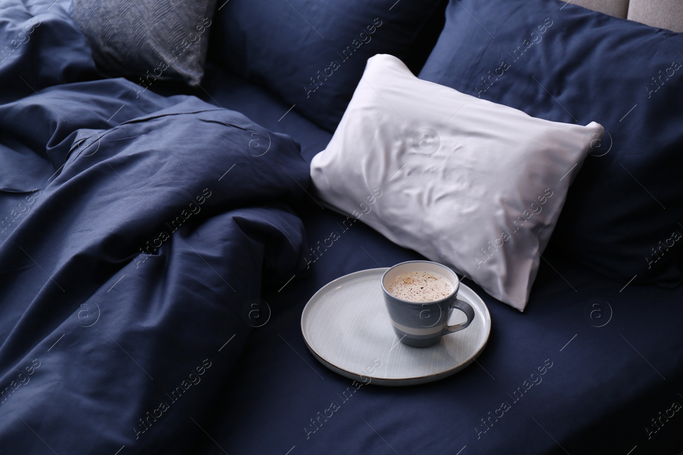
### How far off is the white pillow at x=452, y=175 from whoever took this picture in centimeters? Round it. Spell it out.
ninety-five centimetres

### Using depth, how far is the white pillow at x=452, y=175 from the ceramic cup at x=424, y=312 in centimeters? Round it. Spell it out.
twenty-three centimetres

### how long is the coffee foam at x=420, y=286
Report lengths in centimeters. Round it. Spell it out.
eight centimetres

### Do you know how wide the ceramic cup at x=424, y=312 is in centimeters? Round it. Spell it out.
nine centimetres

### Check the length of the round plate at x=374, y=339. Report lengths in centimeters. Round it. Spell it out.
twenty-two centimetres

